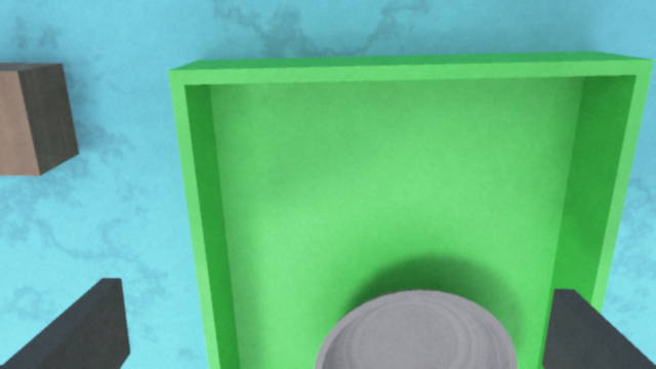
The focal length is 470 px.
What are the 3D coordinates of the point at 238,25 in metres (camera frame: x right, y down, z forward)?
(-0.030, -0.054, 0.159)

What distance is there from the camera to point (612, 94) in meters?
0.14

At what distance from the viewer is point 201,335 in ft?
0.67

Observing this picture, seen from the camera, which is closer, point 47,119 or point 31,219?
point 47,119

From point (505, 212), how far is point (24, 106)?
168 mm

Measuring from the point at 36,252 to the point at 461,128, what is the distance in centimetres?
17.4

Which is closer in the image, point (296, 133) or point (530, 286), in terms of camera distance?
point (296, 133)

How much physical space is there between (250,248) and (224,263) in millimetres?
11

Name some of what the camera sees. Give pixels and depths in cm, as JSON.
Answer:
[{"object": "block", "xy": [34, 119], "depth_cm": 14.9}, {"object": "tray", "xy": [400, 188], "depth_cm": 17.6}, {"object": "bowl", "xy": [417, 334], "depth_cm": 19.4}]

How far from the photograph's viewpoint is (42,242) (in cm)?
18.9

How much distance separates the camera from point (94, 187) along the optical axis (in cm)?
18.0

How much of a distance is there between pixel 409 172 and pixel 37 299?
0.536 ft

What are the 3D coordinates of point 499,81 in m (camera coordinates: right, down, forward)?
(0.059, -0.036, 0.162)

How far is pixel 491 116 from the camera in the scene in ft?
0.55

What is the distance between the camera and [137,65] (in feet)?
0.54

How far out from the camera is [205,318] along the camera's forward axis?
0.534ft

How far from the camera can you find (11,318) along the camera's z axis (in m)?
0.20
